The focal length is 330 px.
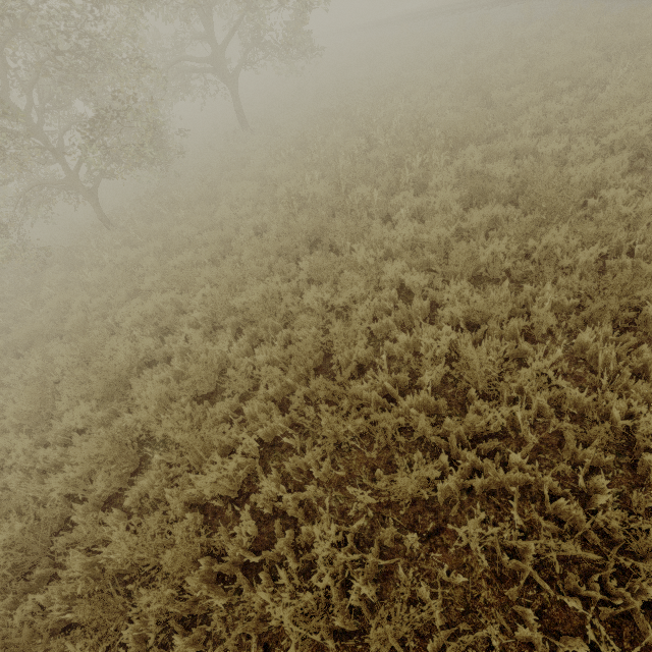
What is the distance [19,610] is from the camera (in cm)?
343

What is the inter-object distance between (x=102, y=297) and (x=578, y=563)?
9700 mm

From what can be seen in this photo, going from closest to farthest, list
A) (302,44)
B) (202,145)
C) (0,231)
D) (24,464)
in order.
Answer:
(24,464), (0,231), (302,44), (202,145)

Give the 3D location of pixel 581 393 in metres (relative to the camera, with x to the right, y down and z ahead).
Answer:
(2.57, 0.68, 3.29)

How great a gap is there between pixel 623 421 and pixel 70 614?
5.76 m

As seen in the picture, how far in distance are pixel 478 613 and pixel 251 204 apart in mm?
9349

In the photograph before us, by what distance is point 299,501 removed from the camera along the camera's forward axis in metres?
3.70

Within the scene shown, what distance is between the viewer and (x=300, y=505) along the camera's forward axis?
3.66 metres

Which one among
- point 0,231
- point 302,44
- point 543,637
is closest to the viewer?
point 543,637

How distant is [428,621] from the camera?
2711 millimetres

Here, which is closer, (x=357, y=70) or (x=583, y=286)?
(x=583, y=286)

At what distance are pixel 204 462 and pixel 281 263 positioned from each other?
12.7 ft

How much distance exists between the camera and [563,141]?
261 inches

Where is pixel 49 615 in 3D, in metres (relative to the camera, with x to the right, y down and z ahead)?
(-2.87, 3.00, 3.38)

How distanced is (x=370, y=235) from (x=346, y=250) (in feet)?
2.17

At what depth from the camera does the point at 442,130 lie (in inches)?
329

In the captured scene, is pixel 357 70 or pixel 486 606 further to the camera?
pixel 357 70

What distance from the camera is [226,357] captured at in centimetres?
557

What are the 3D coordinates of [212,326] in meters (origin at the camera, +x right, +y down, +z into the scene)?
(-2.29, 0.01, 6.56)

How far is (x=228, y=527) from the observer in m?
3.75

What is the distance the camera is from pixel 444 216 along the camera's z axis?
5645 millimetres

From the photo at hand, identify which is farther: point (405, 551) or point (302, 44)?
point (302, 44)

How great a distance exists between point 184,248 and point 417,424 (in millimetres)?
8086
